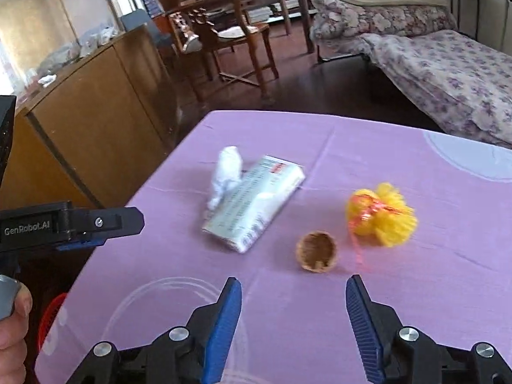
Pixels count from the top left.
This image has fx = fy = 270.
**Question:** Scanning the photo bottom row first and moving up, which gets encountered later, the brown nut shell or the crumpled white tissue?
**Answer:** the crumpled white tissue

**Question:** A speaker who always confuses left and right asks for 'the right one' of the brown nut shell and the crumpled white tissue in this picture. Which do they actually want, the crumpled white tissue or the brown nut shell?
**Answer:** the crumpled white tissue

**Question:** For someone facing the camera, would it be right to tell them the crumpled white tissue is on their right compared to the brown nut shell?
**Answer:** yes

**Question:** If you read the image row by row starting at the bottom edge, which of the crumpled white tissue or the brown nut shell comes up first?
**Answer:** the brown nut shell

